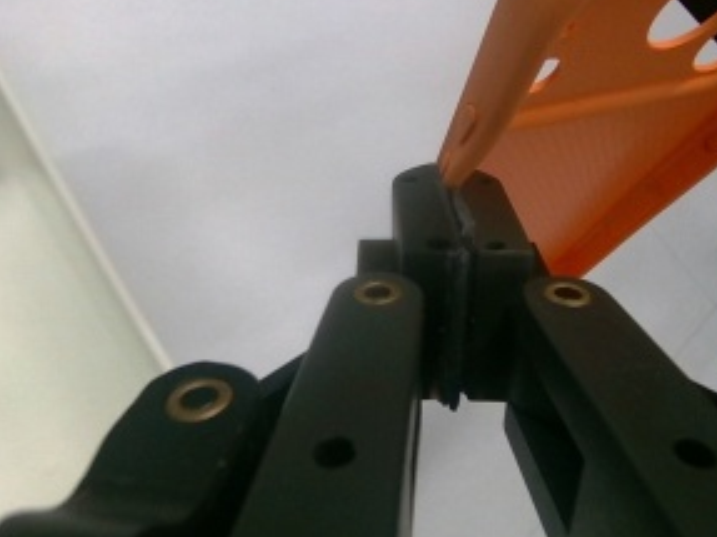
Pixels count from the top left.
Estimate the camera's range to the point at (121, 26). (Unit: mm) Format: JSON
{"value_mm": 305}

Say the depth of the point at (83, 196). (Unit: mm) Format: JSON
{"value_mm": 263}

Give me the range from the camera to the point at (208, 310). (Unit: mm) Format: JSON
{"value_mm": 259}

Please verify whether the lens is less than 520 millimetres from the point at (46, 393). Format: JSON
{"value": true}

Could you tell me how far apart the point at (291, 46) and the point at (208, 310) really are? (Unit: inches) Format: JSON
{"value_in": 6.9}

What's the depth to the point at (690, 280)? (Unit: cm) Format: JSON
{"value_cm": 35.5}

